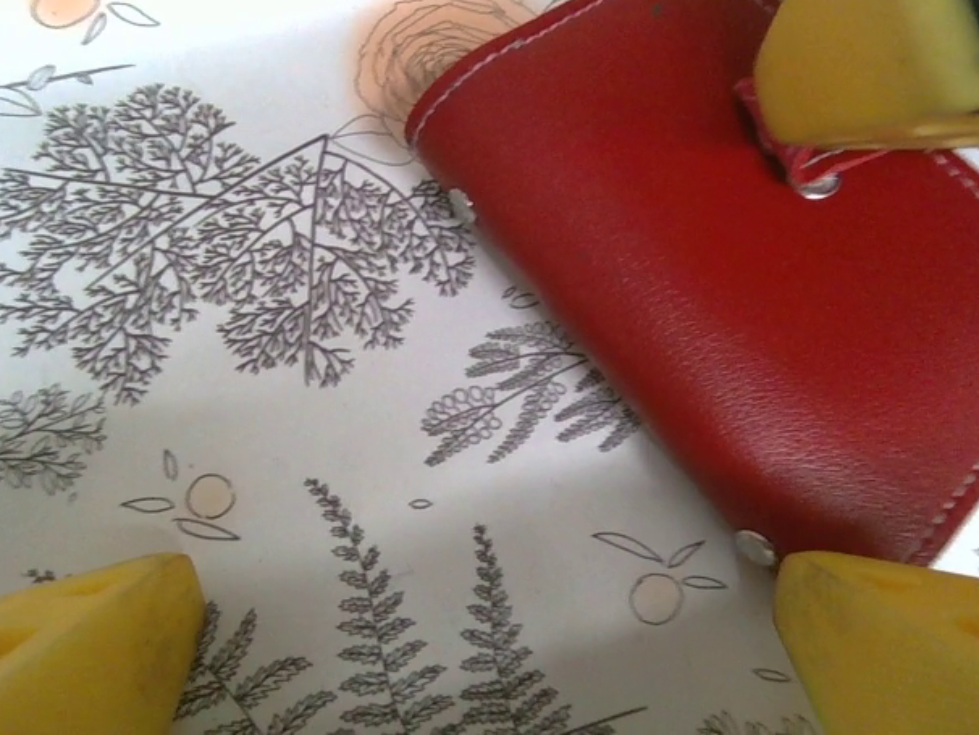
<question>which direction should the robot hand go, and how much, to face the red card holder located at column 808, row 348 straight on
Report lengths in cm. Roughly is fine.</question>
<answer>Go 5 cm right and 3 cm up.</answer>
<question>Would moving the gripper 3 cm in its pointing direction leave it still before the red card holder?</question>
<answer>no</answer>
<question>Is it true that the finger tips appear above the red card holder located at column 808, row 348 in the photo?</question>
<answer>No.</answer>
